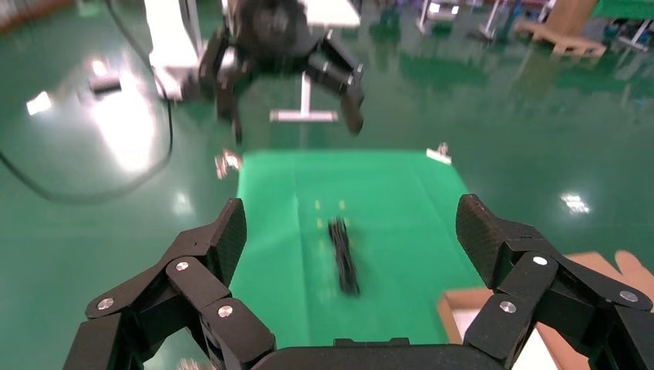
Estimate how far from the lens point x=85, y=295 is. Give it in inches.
22.2 in
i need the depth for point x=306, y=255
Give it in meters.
0.663 m
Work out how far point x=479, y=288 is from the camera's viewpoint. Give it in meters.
0.631 m
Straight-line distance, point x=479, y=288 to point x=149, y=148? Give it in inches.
33.6 in
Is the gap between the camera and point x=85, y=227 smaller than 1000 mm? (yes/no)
Yes
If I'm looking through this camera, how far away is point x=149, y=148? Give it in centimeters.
88.5 cm
